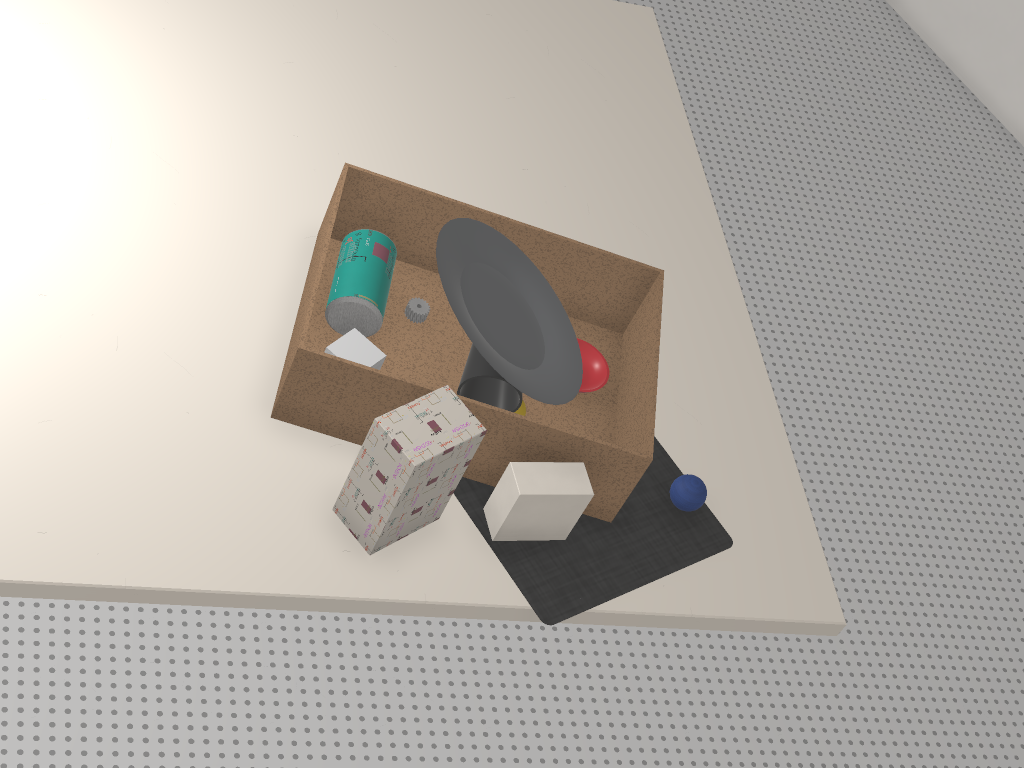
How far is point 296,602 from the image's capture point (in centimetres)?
182.6

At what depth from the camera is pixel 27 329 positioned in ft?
6.276

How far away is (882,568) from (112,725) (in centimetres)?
138.7

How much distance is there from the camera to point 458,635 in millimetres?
2739

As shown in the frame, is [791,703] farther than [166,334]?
Yes

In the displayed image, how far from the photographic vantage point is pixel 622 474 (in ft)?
6.433

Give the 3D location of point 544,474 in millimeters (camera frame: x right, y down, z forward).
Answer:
(35, 97, 1914)

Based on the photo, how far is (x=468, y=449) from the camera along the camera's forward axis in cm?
183.4

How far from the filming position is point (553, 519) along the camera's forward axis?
1.942 metres

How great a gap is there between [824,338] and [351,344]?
1.684 m

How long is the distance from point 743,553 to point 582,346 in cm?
31.6

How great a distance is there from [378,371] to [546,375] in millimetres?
221

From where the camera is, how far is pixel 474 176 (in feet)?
7.606

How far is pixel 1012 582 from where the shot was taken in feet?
10.593

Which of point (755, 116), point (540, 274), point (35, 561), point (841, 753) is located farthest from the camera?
point (755, 116)

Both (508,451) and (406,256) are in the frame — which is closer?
(508,451)

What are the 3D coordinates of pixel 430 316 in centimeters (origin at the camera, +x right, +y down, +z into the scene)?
(-9.7, -8.0, 212.6)
